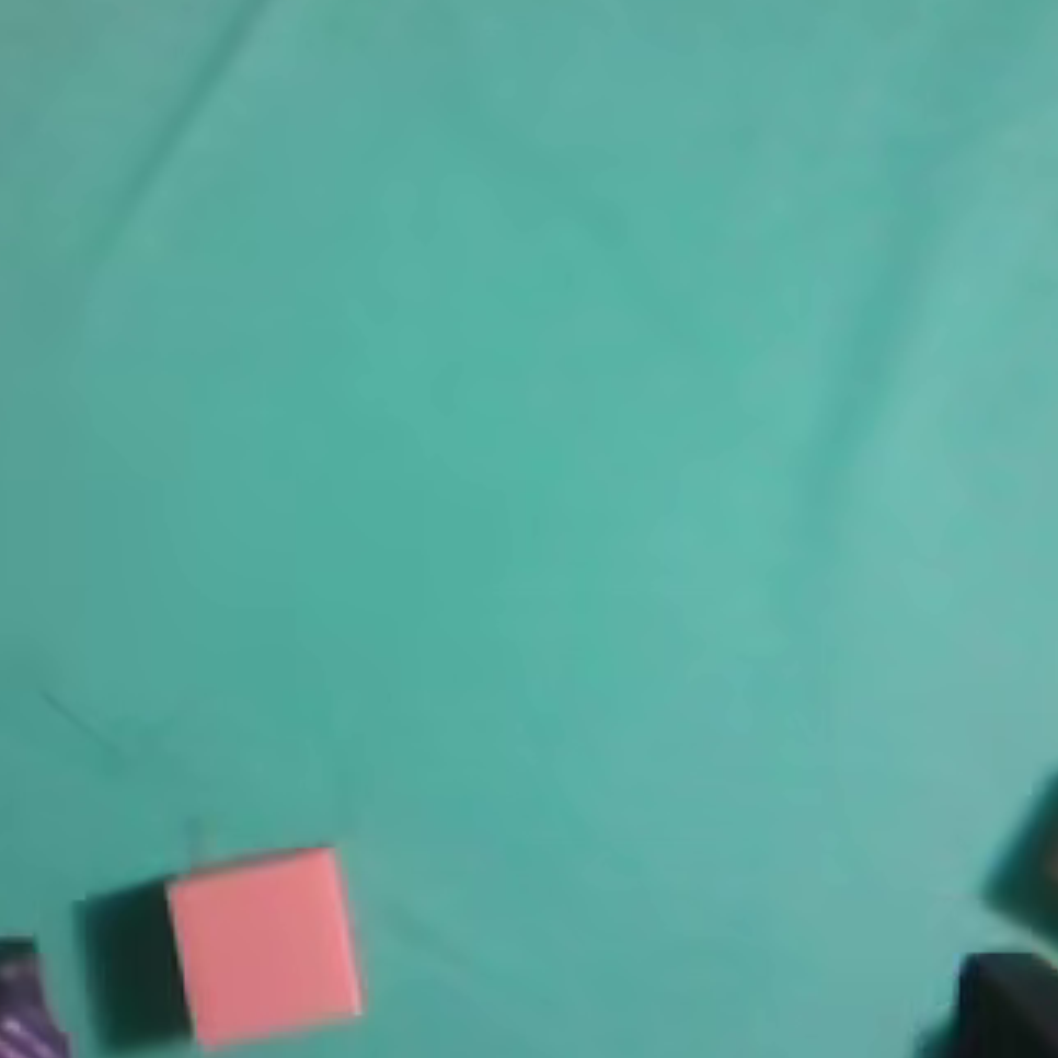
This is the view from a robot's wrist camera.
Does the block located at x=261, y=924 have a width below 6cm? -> yes
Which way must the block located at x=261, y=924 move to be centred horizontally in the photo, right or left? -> right
